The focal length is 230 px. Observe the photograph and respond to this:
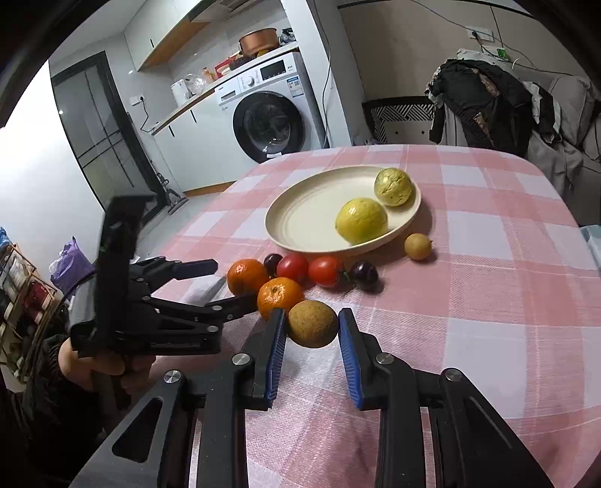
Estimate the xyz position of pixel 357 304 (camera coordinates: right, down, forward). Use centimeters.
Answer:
(3.9, 3.8, 19.1)

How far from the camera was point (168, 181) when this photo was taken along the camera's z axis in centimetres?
195.6

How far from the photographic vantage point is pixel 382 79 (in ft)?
3.680

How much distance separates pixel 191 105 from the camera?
1281 mm

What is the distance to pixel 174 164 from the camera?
1.859 meters

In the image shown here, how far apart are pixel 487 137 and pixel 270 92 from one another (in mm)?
1026

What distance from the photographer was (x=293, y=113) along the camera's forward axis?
0.999 m

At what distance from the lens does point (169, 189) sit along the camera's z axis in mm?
1983

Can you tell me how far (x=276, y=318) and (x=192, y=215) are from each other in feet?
6.496

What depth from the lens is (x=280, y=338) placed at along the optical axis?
0.099 metres

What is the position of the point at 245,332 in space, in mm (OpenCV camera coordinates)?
(-62, 67, 202)

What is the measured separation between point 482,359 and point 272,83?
4.316ft

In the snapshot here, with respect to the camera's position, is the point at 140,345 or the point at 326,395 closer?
the point at 140,345

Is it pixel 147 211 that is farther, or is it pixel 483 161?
pixel 147 211

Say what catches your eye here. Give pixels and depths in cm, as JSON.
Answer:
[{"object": "small brown fruit", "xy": [313, 323], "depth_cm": 11.1}]

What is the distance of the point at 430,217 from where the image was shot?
241 millimetres

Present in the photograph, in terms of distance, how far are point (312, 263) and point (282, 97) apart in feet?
3.719
